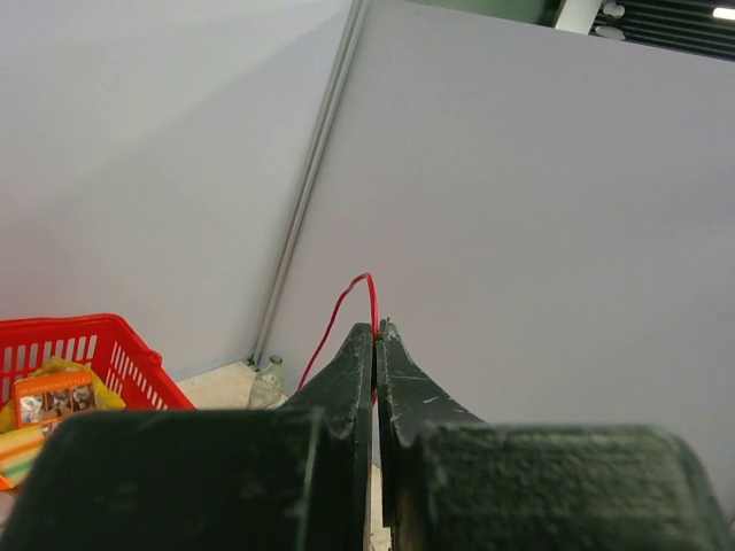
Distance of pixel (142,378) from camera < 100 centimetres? yes
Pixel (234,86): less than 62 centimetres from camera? no
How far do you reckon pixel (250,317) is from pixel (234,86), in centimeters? 56.9
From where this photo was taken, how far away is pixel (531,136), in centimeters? 81.2
